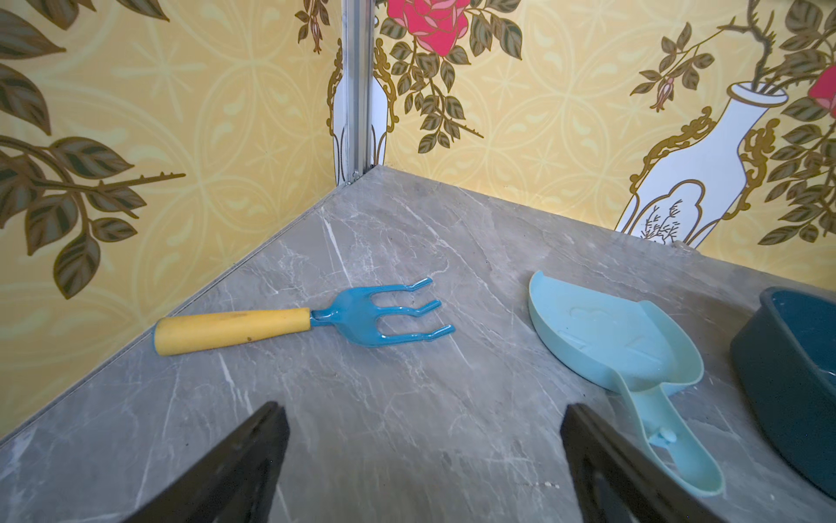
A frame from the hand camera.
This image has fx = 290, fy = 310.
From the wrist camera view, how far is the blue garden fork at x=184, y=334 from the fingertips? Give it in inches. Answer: about 8 in
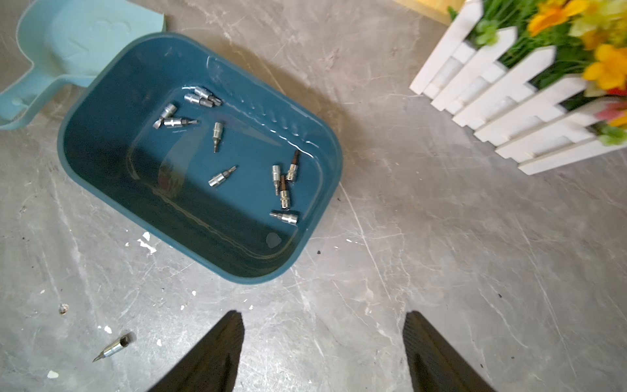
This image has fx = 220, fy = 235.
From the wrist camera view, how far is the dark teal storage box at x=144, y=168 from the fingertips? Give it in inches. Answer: about 11 in
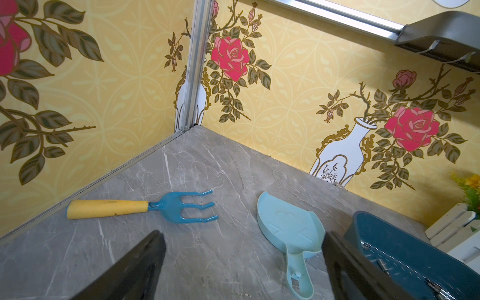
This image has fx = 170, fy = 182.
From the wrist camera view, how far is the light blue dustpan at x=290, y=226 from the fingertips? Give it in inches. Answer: about 12 in
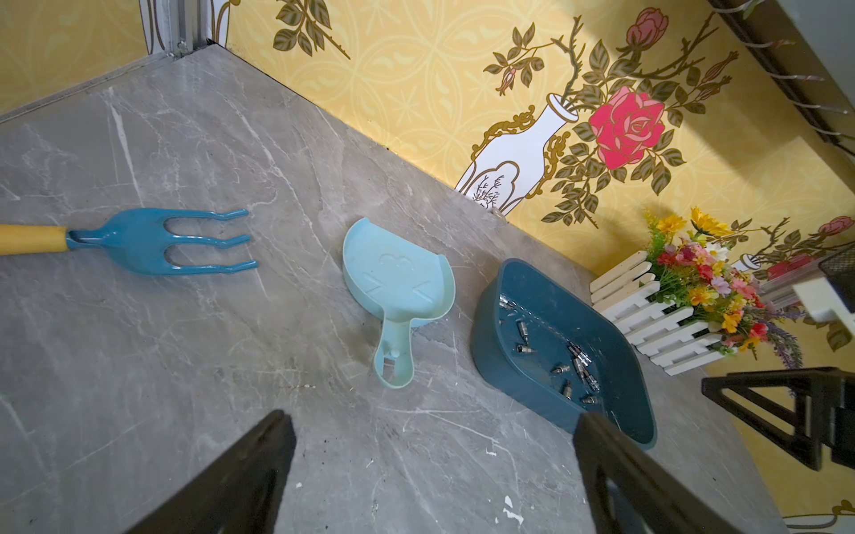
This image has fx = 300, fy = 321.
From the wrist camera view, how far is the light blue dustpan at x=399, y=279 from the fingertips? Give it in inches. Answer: about 11 in
